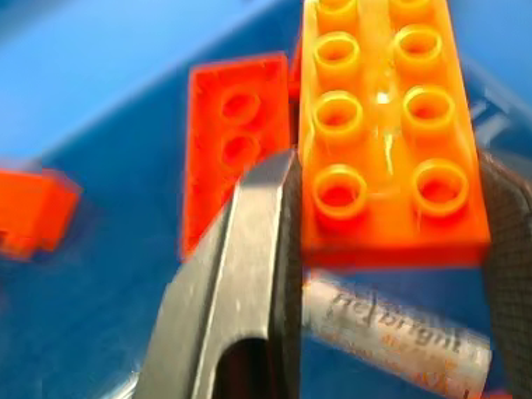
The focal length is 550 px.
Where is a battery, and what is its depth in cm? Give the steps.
Pixel: (394, 333)
Edge pixels: (380, 368), (405, 306)
Size in pixels = sqrt((405 - 380)^2 + (368 - 306)^2) = 67 px
True size ≈ 1.5 cm
Distance from the camera = focal length * true size / size in pixels = 550 * 1.5 / 67 = 12.3 cm
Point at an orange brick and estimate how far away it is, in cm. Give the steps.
Pixel: (391, 119)
Edge pixels: (298, 129), (470, 118)
Size in pixels = sqrt((470 - 298)^2 + (129 - 118)^2) = 172 px
True size ≈ 2.9 cm
Distance from the camera = focal length * true size / size in pixels = 550 * 2.9 / 172 = 9.3 cm
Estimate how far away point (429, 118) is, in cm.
9.5
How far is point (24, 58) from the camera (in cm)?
16.0
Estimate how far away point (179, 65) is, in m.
0.191
